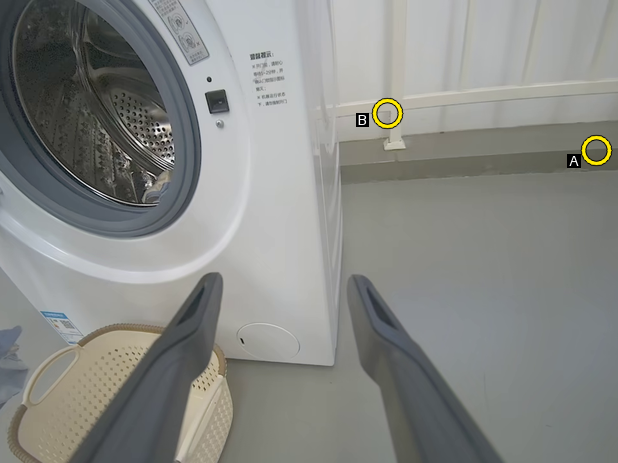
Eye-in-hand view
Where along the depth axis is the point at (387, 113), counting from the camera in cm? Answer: 109.3 centimetres.
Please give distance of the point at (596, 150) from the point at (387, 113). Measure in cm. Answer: 59.2 centimetres.
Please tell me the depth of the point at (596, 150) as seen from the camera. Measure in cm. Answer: 93.4 centimetres.
